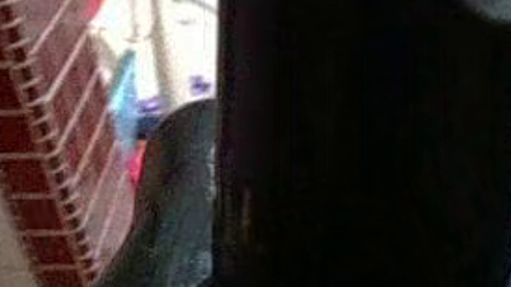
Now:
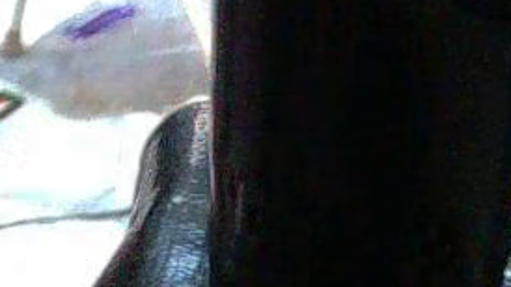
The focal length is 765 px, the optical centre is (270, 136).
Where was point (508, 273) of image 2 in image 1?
on the gripper
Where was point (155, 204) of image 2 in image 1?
on the gripper
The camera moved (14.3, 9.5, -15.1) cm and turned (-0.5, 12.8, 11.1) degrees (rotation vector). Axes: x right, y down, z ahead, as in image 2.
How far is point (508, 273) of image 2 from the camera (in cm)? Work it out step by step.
Same point in image 1: it moves with the camera, so can't triangulate
Estimated depth ≈ 6.5 cm
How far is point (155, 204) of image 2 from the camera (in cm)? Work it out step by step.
Same point in image 1: it moves with the camera, so can't triangulate
Estimated depth ≈ 7.3 cm
